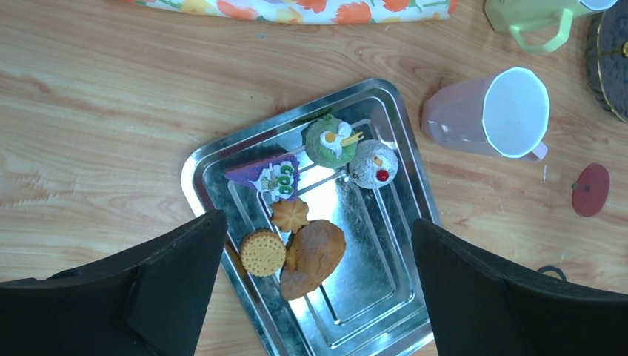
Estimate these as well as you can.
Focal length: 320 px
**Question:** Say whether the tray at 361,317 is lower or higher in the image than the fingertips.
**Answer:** lower

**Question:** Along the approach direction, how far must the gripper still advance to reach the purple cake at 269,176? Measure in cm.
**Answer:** 11.8

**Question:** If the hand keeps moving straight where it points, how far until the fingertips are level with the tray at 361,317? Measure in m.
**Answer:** 0.046

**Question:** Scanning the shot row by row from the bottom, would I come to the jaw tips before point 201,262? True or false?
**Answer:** false

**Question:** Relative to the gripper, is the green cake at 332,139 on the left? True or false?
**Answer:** false

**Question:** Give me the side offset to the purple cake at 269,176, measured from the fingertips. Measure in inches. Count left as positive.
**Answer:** +2.0

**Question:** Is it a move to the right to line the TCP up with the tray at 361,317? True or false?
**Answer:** true

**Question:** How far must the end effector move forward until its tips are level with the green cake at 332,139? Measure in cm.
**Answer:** 15.8

